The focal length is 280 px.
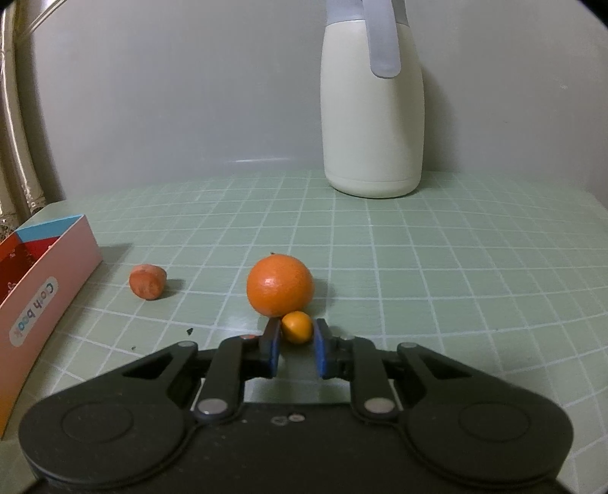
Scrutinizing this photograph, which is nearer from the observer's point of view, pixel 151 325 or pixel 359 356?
pixel 359 356

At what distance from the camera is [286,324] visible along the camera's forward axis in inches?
5.63

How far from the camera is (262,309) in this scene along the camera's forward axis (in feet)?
0.551

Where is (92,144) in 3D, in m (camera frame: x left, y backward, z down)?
(0.464, -0.478, -0.258)

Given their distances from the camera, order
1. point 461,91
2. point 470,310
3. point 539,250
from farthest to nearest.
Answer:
point 461,91 > point 539,250 > point 470,310

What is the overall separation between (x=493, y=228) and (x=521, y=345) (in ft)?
0.539

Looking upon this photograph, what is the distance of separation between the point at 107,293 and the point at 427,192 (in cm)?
38.4

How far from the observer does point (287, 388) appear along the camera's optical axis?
14.3cm

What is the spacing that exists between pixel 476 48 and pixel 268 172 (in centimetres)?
40.8

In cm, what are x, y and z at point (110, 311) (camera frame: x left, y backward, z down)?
(16.0, -20.1, 4.5)

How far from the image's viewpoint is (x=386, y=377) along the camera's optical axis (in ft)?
0.226

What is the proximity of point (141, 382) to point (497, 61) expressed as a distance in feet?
1.773

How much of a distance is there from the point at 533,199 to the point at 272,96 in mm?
439

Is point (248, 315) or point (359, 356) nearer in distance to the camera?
point (359, 356)

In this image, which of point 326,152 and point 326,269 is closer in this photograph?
point 326,269

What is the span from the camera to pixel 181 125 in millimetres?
437

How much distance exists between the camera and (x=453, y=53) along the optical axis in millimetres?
293

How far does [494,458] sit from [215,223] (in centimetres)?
31.6

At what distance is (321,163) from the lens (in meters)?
0.442

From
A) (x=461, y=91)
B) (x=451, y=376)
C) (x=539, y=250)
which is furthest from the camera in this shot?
(x=461, y=91)

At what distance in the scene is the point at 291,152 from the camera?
439mm

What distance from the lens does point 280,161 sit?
1.481ft

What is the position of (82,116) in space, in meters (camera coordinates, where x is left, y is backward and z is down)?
(0.488, -0.440, -0.322)
